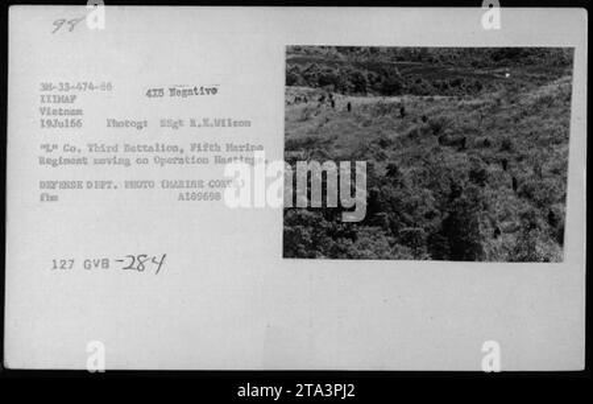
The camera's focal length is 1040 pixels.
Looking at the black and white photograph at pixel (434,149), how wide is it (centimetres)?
9.9

